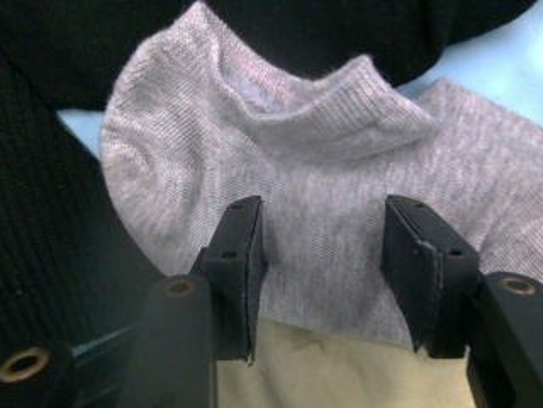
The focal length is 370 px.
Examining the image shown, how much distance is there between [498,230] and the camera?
89mm

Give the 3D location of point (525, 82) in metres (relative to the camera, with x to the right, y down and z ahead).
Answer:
(0.080, -0.038, 0.111)

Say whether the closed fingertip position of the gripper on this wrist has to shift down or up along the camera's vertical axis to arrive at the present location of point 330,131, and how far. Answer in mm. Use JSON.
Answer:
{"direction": "up", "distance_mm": 23}

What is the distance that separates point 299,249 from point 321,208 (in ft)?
0.053

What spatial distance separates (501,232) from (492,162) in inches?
0.81

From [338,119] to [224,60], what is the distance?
0.040 meters

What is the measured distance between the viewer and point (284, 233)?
9.3 cm

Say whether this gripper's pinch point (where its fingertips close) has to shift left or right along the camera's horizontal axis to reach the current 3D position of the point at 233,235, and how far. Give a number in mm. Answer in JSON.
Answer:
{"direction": "left", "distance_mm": 23}

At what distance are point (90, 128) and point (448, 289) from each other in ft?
0.364

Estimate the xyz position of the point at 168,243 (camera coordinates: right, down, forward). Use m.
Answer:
(-0.030, 0.012, 0.109)

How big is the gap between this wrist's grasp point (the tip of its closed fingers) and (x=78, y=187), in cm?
7.3

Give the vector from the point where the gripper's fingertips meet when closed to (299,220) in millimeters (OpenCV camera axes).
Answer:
(-8, -2, -16)

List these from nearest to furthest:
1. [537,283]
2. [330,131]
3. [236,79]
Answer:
[537,283] < [330,131] < [236,79]

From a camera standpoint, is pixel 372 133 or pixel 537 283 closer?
pixel 537 283

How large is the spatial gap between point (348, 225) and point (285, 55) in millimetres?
51

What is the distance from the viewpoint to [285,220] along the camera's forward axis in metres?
0.094

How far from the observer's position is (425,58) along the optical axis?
0.099 metres

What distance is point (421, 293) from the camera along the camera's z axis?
0.232 feet

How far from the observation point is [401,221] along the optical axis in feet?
0.258

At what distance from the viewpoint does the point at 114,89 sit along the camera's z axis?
10.7cm

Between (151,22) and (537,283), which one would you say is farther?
(151,22)

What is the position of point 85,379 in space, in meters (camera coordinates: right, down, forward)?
(-0.029, 0.028, 0.059)

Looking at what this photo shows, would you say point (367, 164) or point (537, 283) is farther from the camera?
point (367, 164)

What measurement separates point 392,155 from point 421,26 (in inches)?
1.40

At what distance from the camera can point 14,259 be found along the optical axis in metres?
0.105

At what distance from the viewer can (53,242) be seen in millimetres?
108

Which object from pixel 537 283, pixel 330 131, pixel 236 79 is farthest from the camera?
pixel 236 79
